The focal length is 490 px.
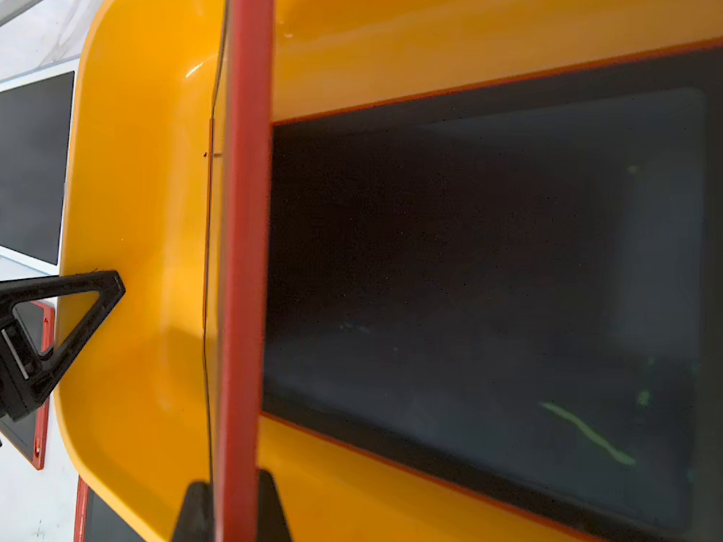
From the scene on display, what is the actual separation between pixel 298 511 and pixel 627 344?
125 mm

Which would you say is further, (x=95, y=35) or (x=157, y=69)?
(x=157, y=69)

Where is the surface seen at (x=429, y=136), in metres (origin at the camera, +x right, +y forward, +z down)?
(0.024, 0.204, -0.050)

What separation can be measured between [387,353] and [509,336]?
0.047 meters

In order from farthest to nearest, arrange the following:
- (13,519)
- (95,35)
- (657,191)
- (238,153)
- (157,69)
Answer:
(13,519) > (157,69) > (95,35) > (657,191) > (238,153)

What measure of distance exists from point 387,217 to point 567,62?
76 millimetres

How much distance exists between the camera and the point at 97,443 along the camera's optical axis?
23.5cm

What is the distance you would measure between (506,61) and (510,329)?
87 mm

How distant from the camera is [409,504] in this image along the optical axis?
0.674 ft

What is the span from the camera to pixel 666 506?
0.177 meters

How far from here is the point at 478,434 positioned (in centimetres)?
20.1

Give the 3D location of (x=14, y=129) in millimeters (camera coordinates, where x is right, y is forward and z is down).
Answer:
(-370, 437, -142)

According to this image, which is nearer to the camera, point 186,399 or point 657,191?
point 657,191

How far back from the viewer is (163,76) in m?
0.270

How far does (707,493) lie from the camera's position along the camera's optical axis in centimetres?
17.2

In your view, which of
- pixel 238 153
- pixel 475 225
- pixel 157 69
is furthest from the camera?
pixel 157 69

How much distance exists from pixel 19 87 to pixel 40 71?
51 millimetres

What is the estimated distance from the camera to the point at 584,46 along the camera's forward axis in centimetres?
17.8

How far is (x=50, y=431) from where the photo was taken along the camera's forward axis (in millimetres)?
393

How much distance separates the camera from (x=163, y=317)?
0.943ft

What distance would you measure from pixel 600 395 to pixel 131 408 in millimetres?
219

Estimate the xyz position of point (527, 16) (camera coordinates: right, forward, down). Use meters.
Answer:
(0.053, 0.185, -0.081)

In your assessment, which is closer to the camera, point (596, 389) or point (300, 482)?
point (596, 389)
